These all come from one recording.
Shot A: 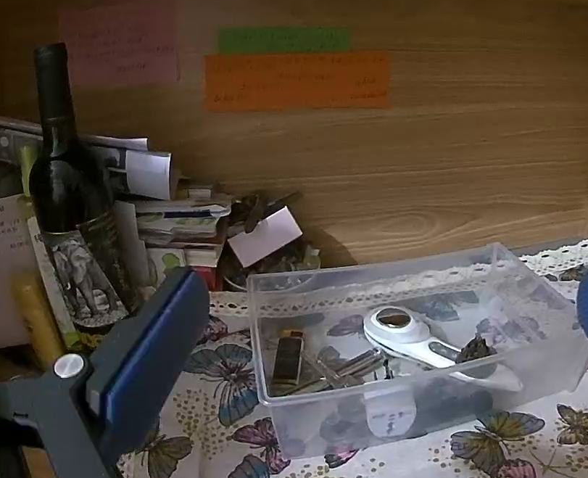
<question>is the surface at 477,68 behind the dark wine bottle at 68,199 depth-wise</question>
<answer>yes</answer>
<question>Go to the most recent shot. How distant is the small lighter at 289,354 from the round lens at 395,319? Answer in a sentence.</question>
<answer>A string stretched from the round lens at 395,319 to the small lighter at 289,354 would measure 10.2 cm.</answer>
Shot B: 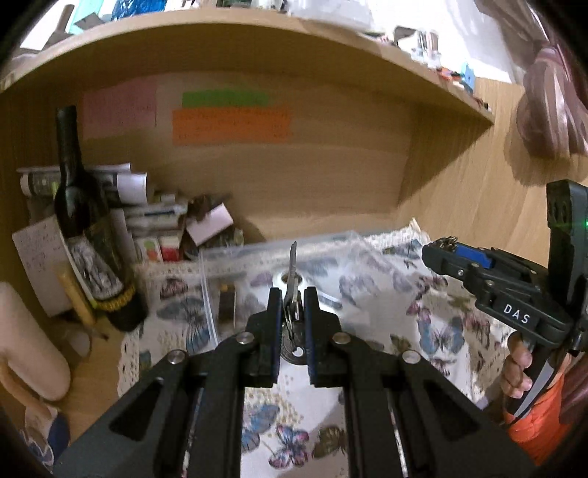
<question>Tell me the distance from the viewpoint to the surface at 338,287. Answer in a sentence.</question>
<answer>In this image, the depth of the surface at 338,287 is roughly 36.3 cm.</answer>
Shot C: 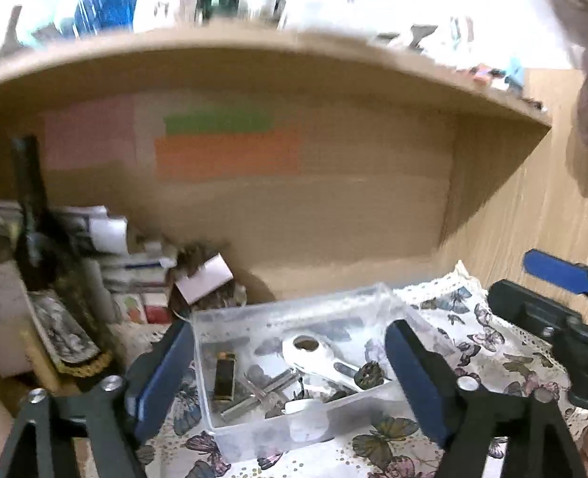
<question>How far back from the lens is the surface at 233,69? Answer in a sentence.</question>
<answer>The estimated depth of the surface at 233,69 from the camera is 23.7 cm.</answer>
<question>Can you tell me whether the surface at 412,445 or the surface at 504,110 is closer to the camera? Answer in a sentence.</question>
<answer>The nearer to the camera, of the surface at 412,445 and the surface at 504,110, is the surface at 412,445.</answer>
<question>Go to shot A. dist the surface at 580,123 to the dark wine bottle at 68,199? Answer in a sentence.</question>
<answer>The distance from the surface at 580,123 to the dark wine bottle at 68,199 is 60.8 cm.</answer>
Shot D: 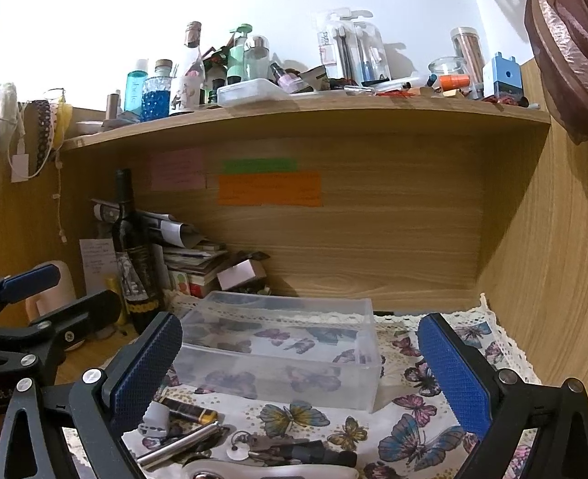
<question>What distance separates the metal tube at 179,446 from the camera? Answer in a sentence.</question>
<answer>Judging by eye, the metal tube at 179,446 is 21.1 cm from the camera.</answer>
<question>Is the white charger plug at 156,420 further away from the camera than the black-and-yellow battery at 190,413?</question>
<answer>no</answer>
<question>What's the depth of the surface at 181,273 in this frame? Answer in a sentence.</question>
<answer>Seen from the camera, the surface at 181,273 lies at a depth of 47.7 cm.</answer>
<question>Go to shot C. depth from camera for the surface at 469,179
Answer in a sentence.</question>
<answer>In camera coordinates, the surface at 469,179 has a depth of 46.4 cm.</answer>
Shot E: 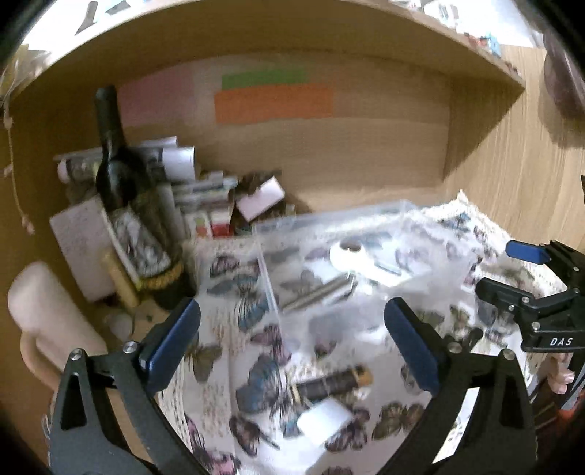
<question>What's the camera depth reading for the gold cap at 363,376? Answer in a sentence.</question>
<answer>In this image, the depth of the gold cap at 363,376 is roughly 17.9 cm.</answer>
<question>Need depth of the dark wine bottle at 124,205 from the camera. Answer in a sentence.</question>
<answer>The depth at the dark wine bottle at 124,205 is 17.9 cm.</answer>
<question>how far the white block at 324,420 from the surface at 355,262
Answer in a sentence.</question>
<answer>Measured point to point, the white block at 324,420 and the surface at 355,262 are 20.1 cm apart.</answer>
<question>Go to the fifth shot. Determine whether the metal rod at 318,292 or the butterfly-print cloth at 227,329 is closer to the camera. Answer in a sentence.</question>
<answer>Weighing the metal rod at 318,292 against the butterfly-print cloth at 227,329 for camera distance, the nearer is the butterfly-print cloth.</answer>
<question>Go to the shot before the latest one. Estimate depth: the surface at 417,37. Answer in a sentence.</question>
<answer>The camera is separated from the surface at 417,37 by 41.2 cm.</answer>
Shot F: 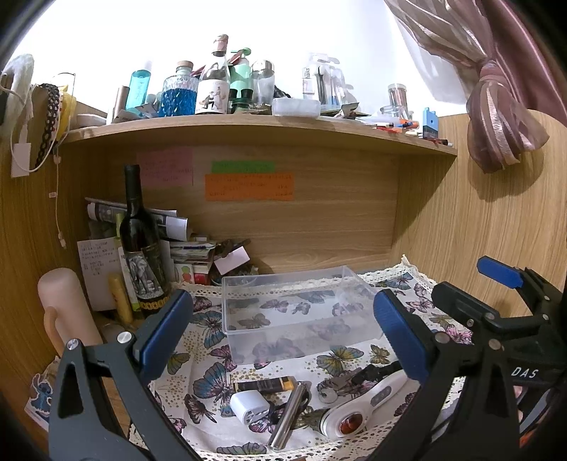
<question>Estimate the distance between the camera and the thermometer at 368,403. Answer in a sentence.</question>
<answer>The thermometer at 368,403 is at a depth of 17.8 cm.</answer>
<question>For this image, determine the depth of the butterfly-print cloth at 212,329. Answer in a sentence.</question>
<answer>The camera is separated from the butterfly-print cloth at 212,329 by 33.1 cm.</answer>
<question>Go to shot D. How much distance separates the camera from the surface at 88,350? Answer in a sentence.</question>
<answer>The estimated depth of the surface at 88,350 from the camera is 36.6 cm.</answer>
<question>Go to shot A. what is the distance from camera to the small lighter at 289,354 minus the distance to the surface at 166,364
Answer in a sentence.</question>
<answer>The small lighter at 289,354 sits deeper in the scene than the surface at 166,364, by 30.4 cm.</answer>
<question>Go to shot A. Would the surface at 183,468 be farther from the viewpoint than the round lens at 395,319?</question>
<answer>no</answer>
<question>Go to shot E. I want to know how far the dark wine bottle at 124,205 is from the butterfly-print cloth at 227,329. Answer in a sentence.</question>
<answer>The dark wine bottle at 124,205 and the butterfly-print cloth at 227,329 are 17.8 cm apart.</answer>
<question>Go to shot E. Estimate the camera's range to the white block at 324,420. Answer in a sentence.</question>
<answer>The camera sees the white block at 324,420 at a depth of 12.4 cm.</answer>
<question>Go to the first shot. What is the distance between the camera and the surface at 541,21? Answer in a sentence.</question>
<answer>The depth at the surface at 541,21 is 43.8 cm.</answer>
